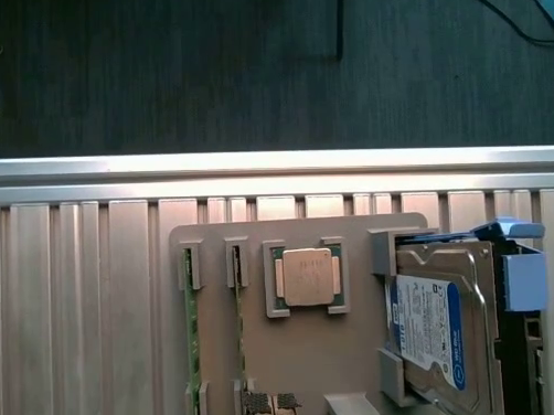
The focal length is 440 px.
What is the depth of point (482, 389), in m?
0.214
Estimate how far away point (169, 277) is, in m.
0.349
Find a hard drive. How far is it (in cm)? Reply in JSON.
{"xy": [470, 352], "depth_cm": 22.2}
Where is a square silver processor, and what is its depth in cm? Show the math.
Position in the image: (309, 278)
Opposite edges: (277, 278), (338, 275)
Apparent span = √((338 - 277)² + (278 - 275)²) = 61 px
Real span ≈ 4.7 cm
Depth = focal length · real span / apparent span = 440 · 4.7 / 61 = 33.9 cm
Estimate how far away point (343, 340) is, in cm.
34.6
